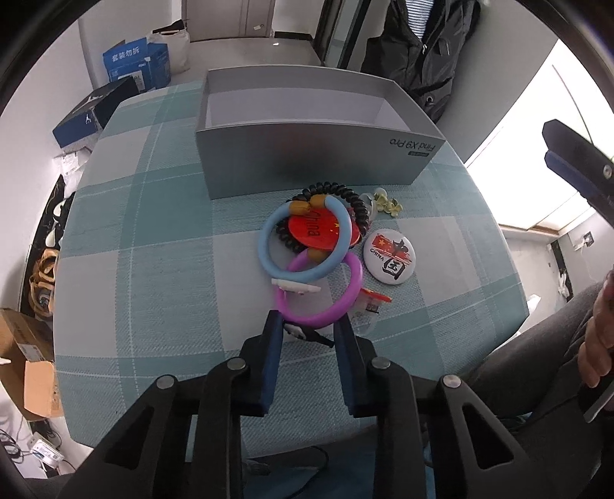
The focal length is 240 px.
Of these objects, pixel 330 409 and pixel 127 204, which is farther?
pixel 127 204

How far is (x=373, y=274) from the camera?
6.14 inches

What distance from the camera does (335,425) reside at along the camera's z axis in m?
0.115

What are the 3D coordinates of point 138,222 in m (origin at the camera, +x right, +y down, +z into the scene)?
(-0.122, -0.028, 0.138)

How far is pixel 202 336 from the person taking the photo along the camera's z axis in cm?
12.2

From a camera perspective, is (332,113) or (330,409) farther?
(332,113)

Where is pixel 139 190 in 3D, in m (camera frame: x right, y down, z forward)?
(-0.133, -0.056, 0.148)

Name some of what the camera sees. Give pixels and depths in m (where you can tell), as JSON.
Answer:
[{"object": "black coil hair tie", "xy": [339, 192]}, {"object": "purple bracelet", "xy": [326, 292]}, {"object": "checked tablecloth", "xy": [161, 269], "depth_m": 0.131}, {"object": "small red charm", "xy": [374, 299], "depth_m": 0.132}, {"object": "blue bracelet", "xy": [303, 242]}, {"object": "red badge", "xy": [322, 230], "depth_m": 0.142}]

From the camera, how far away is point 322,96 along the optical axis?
189mm

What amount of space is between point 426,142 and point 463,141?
0.372 meters

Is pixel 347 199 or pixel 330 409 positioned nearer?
pixel 330 409

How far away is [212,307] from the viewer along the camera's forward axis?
13.0 cm

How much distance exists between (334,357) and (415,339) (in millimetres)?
60

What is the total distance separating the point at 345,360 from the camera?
0.275 ft

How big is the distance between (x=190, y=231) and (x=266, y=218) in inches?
2.08

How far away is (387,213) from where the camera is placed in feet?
0.597

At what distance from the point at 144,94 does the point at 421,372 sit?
1.394ft

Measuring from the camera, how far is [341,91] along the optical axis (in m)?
0.186
